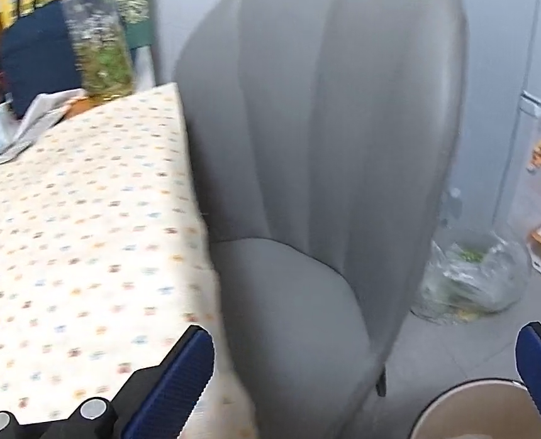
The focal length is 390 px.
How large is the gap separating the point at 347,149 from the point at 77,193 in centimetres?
33.7

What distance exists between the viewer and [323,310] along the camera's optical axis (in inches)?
22.40

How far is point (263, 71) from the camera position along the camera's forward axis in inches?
22.04

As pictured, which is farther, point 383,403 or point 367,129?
point 383,403

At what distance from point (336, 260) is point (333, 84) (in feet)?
0.90

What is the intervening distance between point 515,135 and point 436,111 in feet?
2.05

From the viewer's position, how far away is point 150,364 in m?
0.21

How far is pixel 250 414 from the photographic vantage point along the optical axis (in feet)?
0.73

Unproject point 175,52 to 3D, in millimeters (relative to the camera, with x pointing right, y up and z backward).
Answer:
(-271, 433, -941)

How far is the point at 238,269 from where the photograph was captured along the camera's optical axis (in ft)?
2.16

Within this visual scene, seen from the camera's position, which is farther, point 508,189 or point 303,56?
point 508,189

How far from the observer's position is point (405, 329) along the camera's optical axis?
983 mm

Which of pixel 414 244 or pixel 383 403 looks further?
pixel 383 403

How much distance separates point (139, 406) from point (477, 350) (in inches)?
40.55

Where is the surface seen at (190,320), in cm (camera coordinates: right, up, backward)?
(-5.3, -6.4, -24.0)

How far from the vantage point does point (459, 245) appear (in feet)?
2.85

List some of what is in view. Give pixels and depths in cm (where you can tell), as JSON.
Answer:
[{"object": "grey chair", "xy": [326, 120], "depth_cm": 52.0}, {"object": "worktop", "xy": [17, 271]}]

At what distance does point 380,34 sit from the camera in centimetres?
40.7
